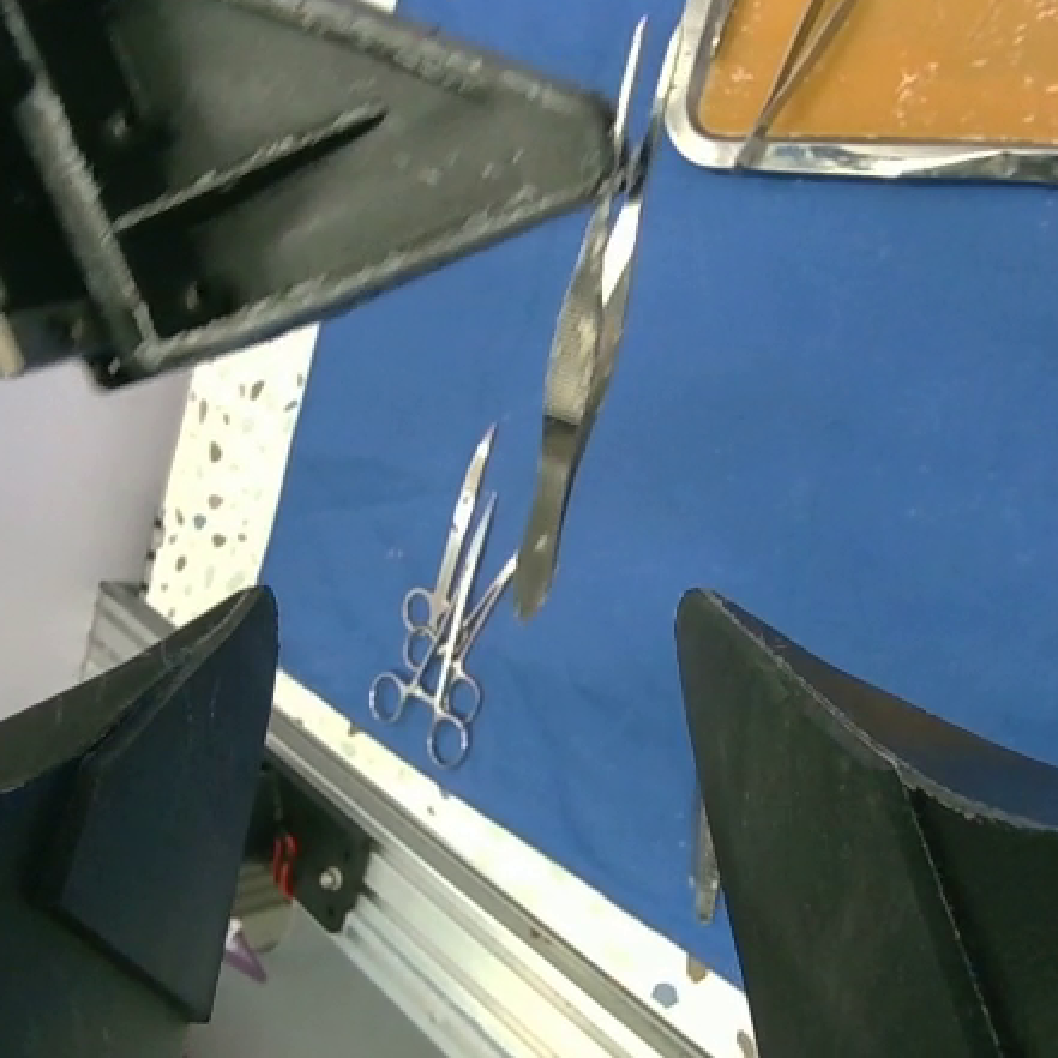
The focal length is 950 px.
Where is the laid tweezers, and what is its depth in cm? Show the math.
Pixel: (591, 325)
Opposite edges: (559, 312), (622, 329)
Size in the image = sqrt((622 - 559)^2 + (329 - 312)^2) = 65 px
Actual size: about 1.1 cm
Depth = focal length * actual size / size in the image = 950 * 1.1 / 65 = 16.1 cm
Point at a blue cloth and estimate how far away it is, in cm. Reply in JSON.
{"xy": [915, 421], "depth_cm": 38.0}
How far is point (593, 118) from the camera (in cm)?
13.1
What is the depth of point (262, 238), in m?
0.158
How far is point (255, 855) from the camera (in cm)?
60.9
